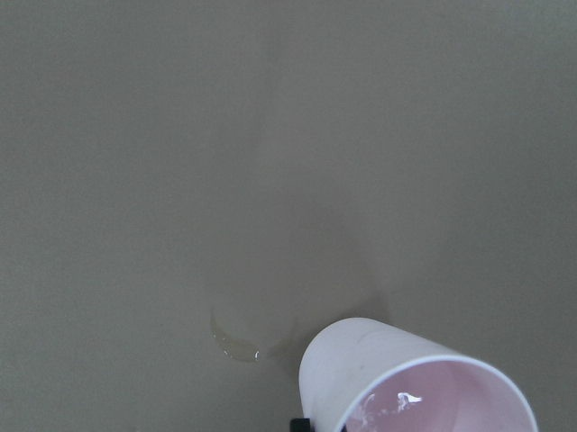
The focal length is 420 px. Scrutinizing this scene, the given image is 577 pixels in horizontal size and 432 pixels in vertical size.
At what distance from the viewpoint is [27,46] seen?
0.660 ft

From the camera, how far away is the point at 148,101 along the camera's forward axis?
0.671ft

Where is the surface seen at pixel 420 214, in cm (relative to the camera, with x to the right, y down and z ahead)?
(6.7, -0.2, 21.2)

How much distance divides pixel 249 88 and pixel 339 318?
0.12 m

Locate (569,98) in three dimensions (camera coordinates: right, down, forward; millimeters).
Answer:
(141, -60, 209)

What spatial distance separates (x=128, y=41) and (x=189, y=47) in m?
0.03

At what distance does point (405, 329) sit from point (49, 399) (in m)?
0.19

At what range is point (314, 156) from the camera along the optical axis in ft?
0.68

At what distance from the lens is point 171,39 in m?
0.20

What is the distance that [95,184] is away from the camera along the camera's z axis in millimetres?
207

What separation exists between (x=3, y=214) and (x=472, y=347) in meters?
0.25

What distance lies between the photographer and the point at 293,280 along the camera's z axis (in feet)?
0.70

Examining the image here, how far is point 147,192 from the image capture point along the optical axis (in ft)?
0.68

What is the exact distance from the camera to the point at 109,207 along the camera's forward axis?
208mm

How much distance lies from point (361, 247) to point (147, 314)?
114 millimetres

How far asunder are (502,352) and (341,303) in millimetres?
89

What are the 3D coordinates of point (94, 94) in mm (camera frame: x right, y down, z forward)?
(-95, -60, 204)

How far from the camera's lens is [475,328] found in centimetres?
21.8
